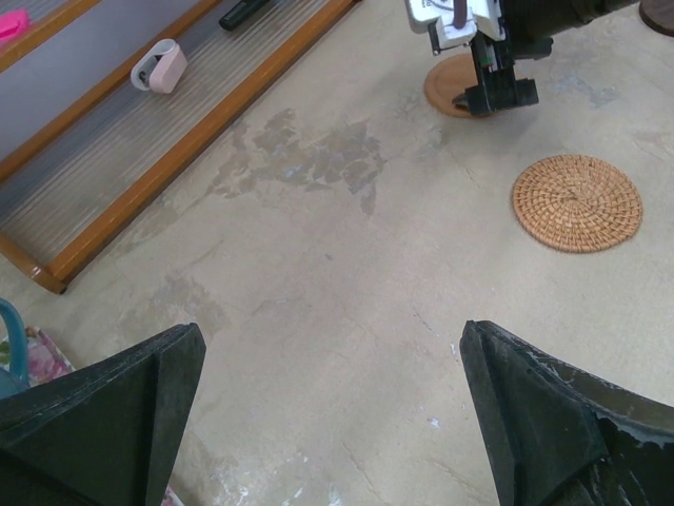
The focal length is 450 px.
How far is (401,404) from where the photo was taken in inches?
12.27

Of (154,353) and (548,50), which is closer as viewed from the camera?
(154,353)

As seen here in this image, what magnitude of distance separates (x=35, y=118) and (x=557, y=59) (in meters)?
0.565

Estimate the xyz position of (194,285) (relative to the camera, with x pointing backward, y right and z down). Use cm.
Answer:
(-39.6, -12.2, 2.8)

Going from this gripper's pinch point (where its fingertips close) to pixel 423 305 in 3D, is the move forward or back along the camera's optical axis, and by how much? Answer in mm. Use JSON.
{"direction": "forward", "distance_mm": 197}

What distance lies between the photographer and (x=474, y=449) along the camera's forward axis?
0.288 meters

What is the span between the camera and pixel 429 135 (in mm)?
433

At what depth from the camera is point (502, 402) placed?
0.115 meters

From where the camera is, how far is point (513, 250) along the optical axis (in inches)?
13.95

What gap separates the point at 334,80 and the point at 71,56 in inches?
11.62

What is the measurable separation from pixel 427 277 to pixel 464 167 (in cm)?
11.8

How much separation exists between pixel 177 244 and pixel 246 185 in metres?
0.086

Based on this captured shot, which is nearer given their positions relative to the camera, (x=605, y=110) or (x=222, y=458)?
(x=222, y=458)

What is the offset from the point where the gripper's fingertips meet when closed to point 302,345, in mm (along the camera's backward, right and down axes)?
(-200, -25, 44)

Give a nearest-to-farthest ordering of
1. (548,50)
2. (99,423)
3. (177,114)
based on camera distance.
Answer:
(99,423) < (548,50) < (177,114)

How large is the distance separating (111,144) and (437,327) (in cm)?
40.8

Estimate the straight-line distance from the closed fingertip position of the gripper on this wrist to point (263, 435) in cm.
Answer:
20.5

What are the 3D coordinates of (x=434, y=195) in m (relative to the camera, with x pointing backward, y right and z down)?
(-0.396, 0.086, -0.050)

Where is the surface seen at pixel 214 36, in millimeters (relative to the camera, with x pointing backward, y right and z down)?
(-575, -153, -272)

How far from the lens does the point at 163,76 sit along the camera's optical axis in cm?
50.0

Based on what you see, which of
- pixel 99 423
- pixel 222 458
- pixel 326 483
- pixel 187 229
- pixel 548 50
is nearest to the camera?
pixel 99 423

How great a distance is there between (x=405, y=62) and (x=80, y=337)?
1.373 feet

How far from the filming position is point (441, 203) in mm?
390

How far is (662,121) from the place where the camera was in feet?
1.276

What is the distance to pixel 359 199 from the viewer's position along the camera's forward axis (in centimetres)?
40.9

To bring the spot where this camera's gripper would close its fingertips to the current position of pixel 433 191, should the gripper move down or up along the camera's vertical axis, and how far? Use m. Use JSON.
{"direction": "up", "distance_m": 0.081}
